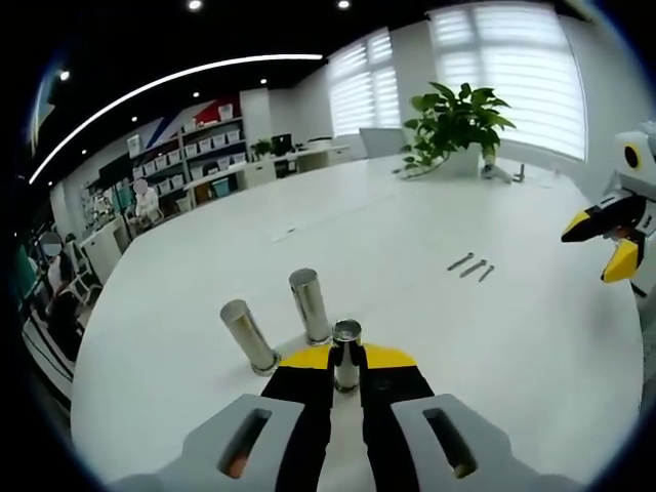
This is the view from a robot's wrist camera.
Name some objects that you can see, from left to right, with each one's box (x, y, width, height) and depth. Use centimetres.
- white storage bin: [158, 179, 13, 17]; 336.6 cm
- white storage bin: [171, 174, 13, 15]; 350.8 cm
- white storage bin: [184, 144, 14, 14]; 342.4 cm
- white storage bin: [199, 138, 13, 15]; 358.0 cm
- white storage bin: [211, 133, 16, 16]; 373.6 cm
- white storage bin: [218, 104, 16, 17]; 358.0 cm
- white storage bin: [227, 130, 13, 14]; 388.9 cm
- black computer monitor: [272, 134, 20, 22]; 309.7 cm
- white window blind: [328, 30, 73, 106]; 284.5 cm
- green potted plant: [400, 82, 116, 95]; 57.9 cm

